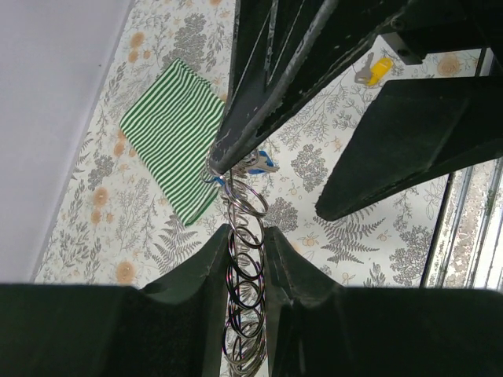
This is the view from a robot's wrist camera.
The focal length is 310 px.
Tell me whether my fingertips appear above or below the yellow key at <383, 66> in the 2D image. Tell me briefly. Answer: In the 2D image, the fingertips are below the yellow key at <383, 66>.
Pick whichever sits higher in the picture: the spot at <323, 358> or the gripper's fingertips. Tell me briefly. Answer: The gripper's fingertips are higher in the picture.
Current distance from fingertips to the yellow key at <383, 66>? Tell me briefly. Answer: 420 mm.
